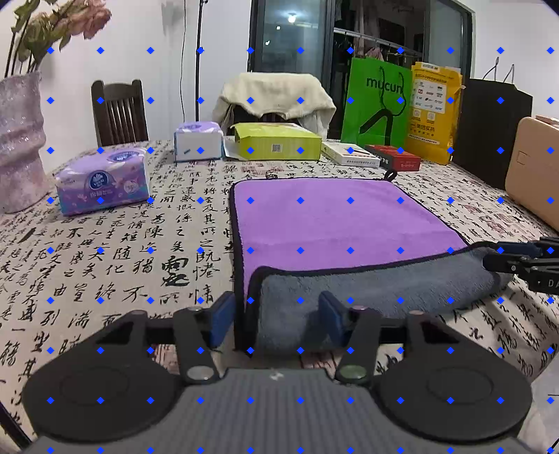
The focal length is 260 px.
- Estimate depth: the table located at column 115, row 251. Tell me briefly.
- Somewhere near 22.9 cm.
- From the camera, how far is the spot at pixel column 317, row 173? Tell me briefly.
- Maybe 47.1 cm.
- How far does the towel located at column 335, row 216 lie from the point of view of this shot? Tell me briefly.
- Close to 31.0 cm.
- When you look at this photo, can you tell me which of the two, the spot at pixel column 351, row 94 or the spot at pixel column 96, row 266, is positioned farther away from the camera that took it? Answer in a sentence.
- The spot at pixel column 351, row 94 is farther.
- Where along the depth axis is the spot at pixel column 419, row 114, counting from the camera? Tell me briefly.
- Close to 64.7 cm.
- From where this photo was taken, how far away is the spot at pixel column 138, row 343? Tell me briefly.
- Looks like 6.9 cm.
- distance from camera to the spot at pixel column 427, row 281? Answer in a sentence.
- It's 18.5 cm away.
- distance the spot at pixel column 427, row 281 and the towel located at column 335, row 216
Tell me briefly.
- ~14.8 cm
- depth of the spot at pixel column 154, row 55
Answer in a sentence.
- The depth is 116.4 cm.
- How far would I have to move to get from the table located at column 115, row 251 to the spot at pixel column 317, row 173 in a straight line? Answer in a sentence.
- It comes to 36.4 cm.
